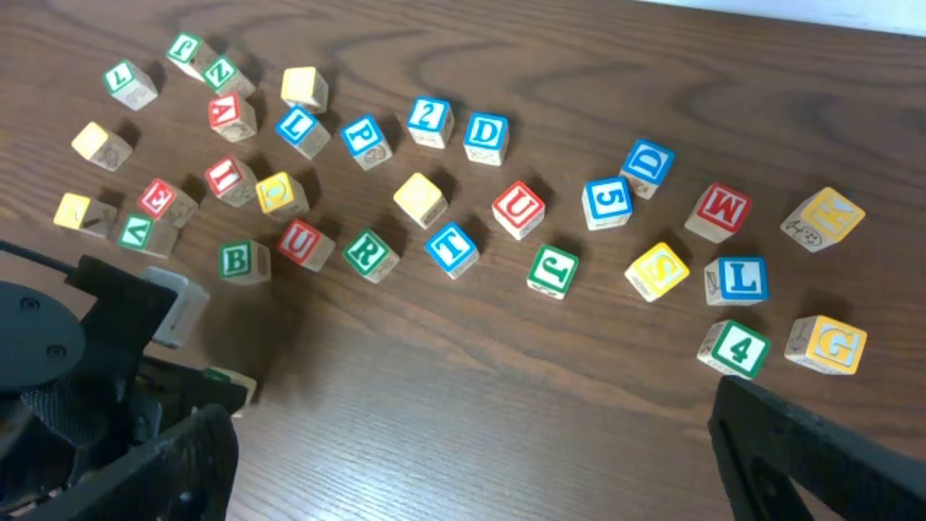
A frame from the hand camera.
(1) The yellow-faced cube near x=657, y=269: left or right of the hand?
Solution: Confirmed: right.
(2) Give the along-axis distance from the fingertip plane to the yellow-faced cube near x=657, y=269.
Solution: I'd say 23 cm.
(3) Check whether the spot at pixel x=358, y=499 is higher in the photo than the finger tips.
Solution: No.
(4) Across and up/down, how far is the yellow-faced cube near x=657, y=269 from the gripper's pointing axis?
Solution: It's 14 cm to the right and 8 cm down in the gripper's frame.
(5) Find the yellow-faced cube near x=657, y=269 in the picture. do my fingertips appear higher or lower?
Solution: In the picture, the fingertips appear lower than the yellow-faced cube near x=657, y=269.
